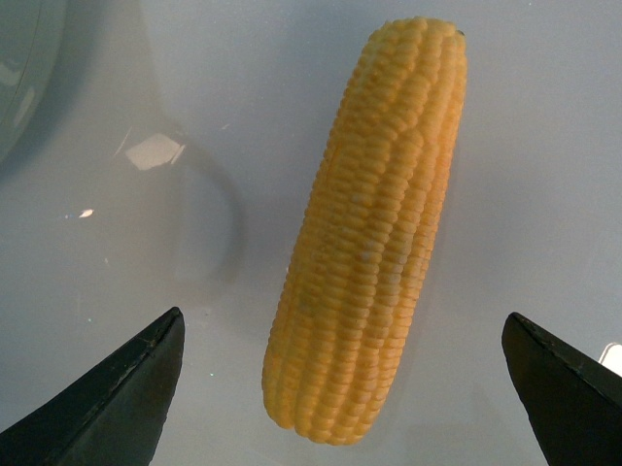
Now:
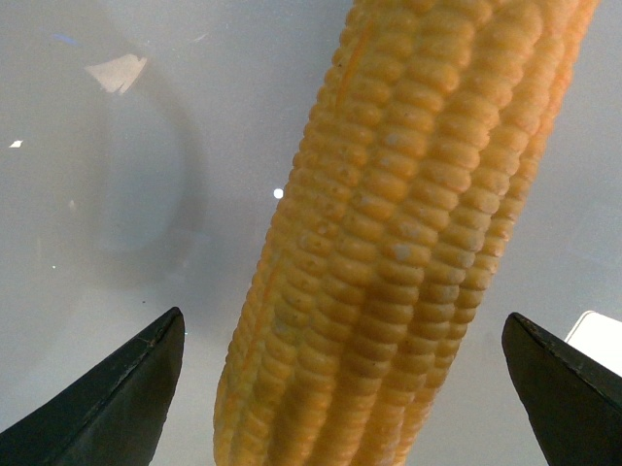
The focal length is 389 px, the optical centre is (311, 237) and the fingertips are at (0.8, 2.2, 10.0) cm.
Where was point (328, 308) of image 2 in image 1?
[329, 291]
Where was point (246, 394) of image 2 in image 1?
[284, 354]
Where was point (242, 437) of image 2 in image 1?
[283, 380]
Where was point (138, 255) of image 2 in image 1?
[202, 281]
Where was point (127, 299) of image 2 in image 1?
[195, 312]
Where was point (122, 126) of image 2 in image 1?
[189, 191]
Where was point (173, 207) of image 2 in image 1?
[225, 247]
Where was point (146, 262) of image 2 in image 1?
[208, 286]
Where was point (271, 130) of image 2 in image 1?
[289, 193]
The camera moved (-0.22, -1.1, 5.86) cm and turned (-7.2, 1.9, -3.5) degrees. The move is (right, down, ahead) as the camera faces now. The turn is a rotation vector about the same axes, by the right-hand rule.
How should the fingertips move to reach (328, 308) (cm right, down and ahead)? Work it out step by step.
Same point in image 1: (329, 291)
Lens distortion: small
Without the rotation = (329, 291) rotated by (7.2, -1.9, 3.5) degrees = (314, 242)
Disparity in y = 242 − 308 = -66 px
Pixels from centre = 242 − 237 = 5 px
Depth = (focal length × move down − pixels from centre × move ahead) ÷ disparity = (389 × (-1.1) − 5 × 5.86) ÷ (-66) = (-427.9 − 29.3) ÷ (-66) = -457.2 ÷ (-66) = 6.9 cm
Right of the camera = (x − centre x) × depth ÷ focal length = (328 − 311) × 6.9 ÷ 389 = 0.3 cm
Down from the camera = (y − centre y) × depth ÷ focal length = (308 − 237) × 6.9 ÷ 389 = 1.3 cm
From the fingertips = (right, down, depth) − fingertips = (0.3, 1.3, 6.9) − (0.8, 2.2, 10.0) = (-0.5, -0.9, -3.1) cm
If I closed now, would that point be between the fingertips? no
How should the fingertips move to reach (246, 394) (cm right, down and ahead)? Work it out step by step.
Same point in image 1: (284, 354)
Lens distortion: small
Without the rotation = (284, 354) rotated by (7.2, -1.9, 3.5) degrees = (267, 300)
Disparity in y = 300 − 394 = -94 px
Pixels from centre = 300 − 237 = 63 px
Depth = (focal length × move down − pixels from centre × move ahead) ÷ disparity = (389 × (-1.1) − 63 × 5.86) ÷ (-94) = (-427.9 − 369.18) ÷ (-94) = -797.08 ÷ (-94) = 8.5 cm
Right of the camera = (x − centre x) × depth ÷ focal length = (246 − 311) × 8.5 ÷ 389 = -1.4 cm
Down from the camera = (y − centre y) × depth ÷ focal length = (394 − 237) × 8.5 ÷ 389 = 3.4 cm
From the fingertips = (right, down, depth) − fingertips = (-1.4, 3.4, 8.5) − (0.8, 2.2, 10.0) = (-2.2, 1.2, -1.5) cm
If I closed now, would that point be between the fingertips? maybe
